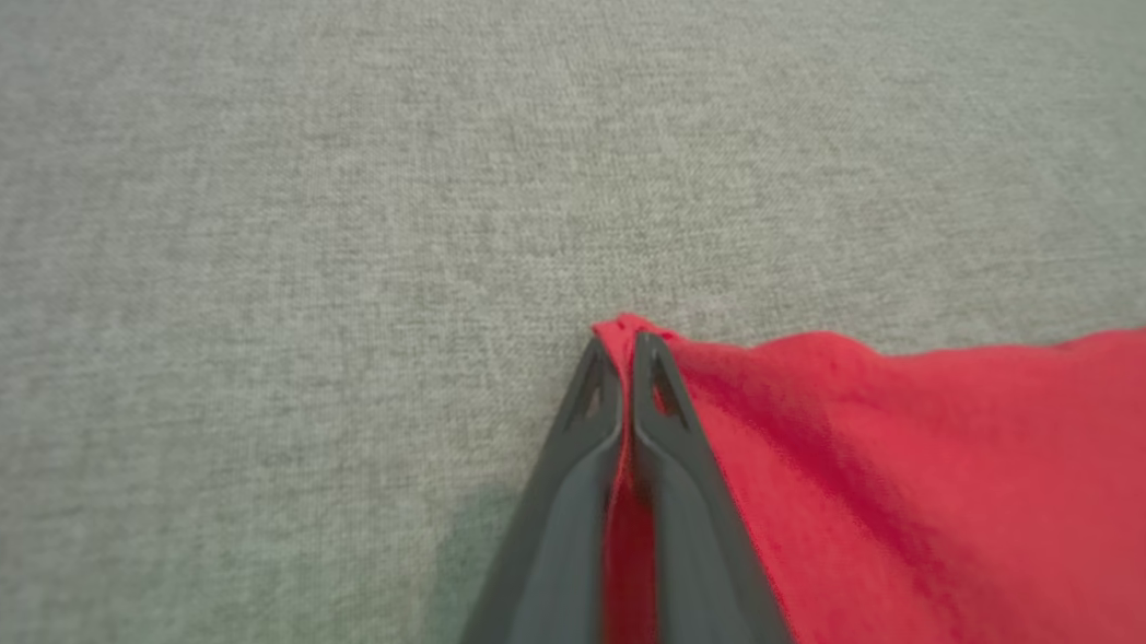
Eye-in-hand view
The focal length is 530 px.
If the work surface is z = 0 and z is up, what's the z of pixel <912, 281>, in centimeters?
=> 0.0
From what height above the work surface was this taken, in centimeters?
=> 8.3
